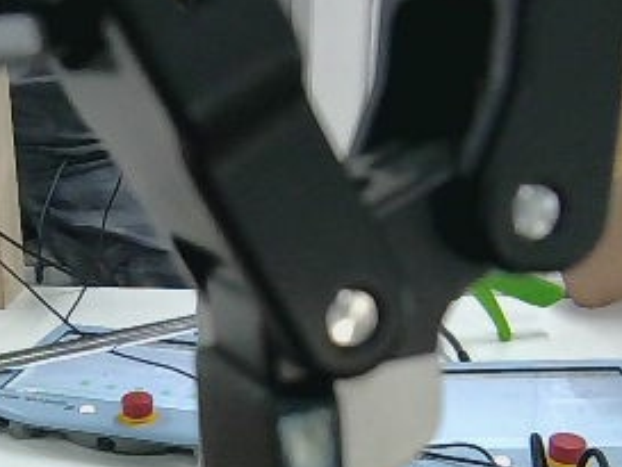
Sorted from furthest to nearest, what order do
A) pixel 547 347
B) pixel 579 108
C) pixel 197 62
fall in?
pixel 547 347, pixel 579 108, pixel 197 62

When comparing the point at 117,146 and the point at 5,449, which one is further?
the point at 5,449

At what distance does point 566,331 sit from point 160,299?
478 millimetres

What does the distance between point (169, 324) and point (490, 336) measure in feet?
1.19

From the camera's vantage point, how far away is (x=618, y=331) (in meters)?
1.23

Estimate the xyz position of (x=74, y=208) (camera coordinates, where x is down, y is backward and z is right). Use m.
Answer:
(-0.039, -1.539, -0.349)

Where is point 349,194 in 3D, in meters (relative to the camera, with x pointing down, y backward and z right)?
(-0.003, -0.094, 0.003)

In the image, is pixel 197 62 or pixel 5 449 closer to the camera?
pixel 197 62

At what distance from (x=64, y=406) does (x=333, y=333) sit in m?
0.88

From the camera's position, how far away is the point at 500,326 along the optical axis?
119.2 cm

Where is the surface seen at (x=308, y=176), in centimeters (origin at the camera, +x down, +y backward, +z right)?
(-0.5, -9.1, 0.0)

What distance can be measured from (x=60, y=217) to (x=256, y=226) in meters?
1.50

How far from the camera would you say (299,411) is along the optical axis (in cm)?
9.9

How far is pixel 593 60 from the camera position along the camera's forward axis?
0.10 metres

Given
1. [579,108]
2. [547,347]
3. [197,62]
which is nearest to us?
[197,62]

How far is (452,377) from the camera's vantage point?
3.359 ft

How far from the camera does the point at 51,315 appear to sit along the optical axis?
1.24m

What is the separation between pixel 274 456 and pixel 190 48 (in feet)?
0.13

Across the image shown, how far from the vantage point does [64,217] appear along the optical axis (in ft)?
5.05

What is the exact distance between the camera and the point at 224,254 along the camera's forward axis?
9.2 centimetres

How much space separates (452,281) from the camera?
4.17 inches

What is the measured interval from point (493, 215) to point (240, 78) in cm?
3.0
